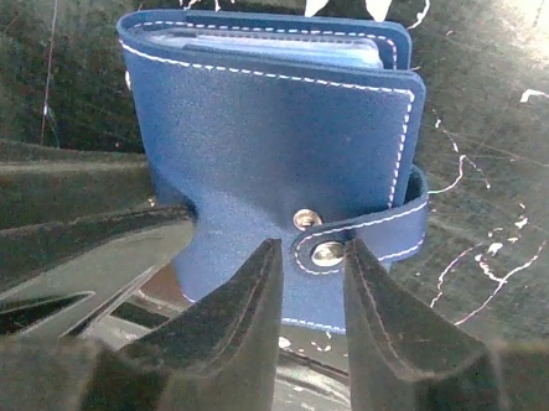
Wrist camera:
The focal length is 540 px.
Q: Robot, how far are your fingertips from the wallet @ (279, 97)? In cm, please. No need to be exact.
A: 4 centimetres
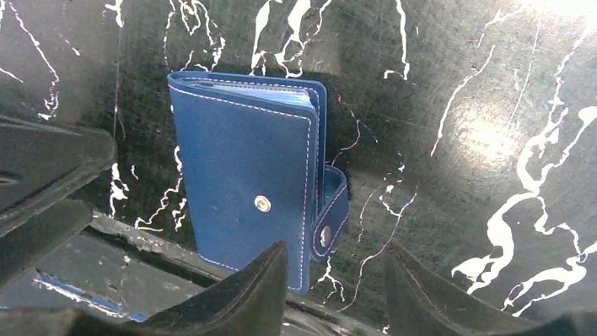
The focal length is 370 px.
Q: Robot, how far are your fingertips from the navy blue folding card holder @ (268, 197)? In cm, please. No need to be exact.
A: 5 centimetres
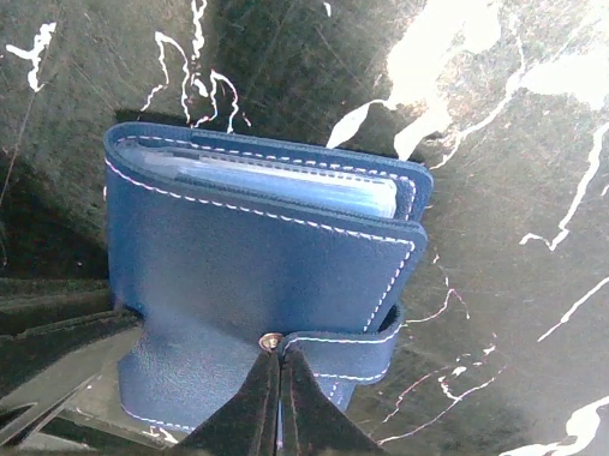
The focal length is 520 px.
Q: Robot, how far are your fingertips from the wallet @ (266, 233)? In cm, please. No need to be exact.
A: 4 centimetres
